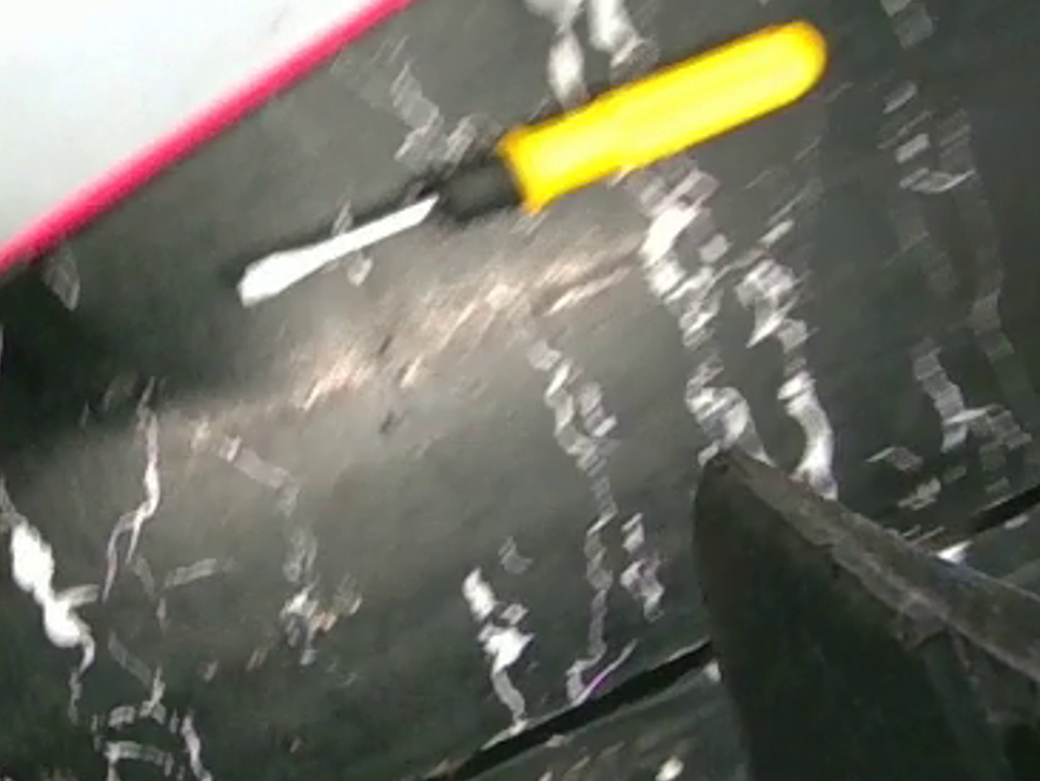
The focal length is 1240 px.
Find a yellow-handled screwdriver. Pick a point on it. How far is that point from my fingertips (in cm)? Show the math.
Where the fingertips would meet: pixel (339, 467), depth ≈ 14.9 cm
Yellow-handled screwdriver: pixel (739, 81), depth ≈ 29.0 cm
Ahead = object depth - fingertip depth = 29.0 - 14.9 = 14.1 cm
Right of the fingertips ≈ 9.2 cm
Down from the fingertips ≈ -7.4 cm
Distance = sqrt(ahead^2 + right^2 + down^2) = sqrt(14.1^2 + 9.2^2 + (-7.4)^2) = 18.4 cm
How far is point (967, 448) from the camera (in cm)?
33.6
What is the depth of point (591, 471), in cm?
31.0
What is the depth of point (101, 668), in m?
0.287
